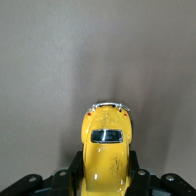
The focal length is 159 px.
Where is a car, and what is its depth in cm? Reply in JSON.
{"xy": [105, 139], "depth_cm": 12.4}
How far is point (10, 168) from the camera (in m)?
0.15
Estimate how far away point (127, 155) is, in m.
0.13
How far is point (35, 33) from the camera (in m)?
0.14
